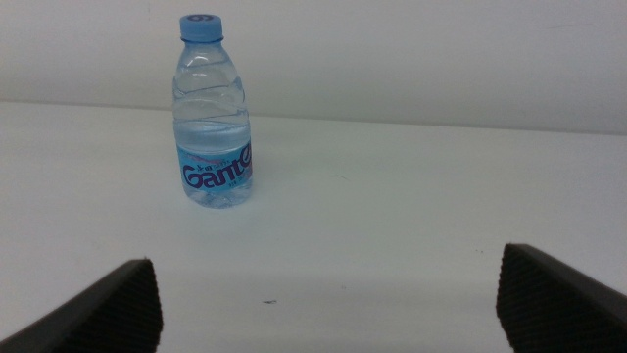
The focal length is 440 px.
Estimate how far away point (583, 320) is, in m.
0.09
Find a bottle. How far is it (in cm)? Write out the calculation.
Pixel: (210, 112)
Edge pixels: (172, 113), (246, 109)
Size in pixels = sqrt((246 - 172)**2 + (113 - 109)**2) = 74 px
True size ~ 6.1 cm
Distance from the camera = focal length * true size / size in pixels = 440 * 6.1 / 74 = 36.3 cm
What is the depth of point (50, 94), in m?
0.63
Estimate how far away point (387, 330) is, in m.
0.31
